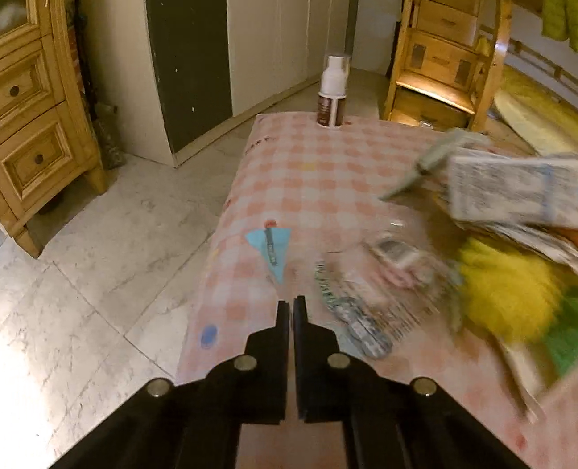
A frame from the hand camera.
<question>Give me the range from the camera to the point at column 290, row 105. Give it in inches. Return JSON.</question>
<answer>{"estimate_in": 56.5}</answer>
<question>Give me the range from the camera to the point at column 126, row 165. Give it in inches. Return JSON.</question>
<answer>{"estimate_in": 40.4}</answer>
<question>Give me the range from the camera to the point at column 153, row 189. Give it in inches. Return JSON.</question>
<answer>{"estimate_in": 35.9}</answer>
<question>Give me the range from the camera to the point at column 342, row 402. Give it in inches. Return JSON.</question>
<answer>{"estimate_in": 2.5}</answer>
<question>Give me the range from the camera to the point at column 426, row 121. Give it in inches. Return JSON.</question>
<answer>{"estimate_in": 49.0}</answer>
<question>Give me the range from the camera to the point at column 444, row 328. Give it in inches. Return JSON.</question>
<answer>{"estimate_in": 5.8}</answer>
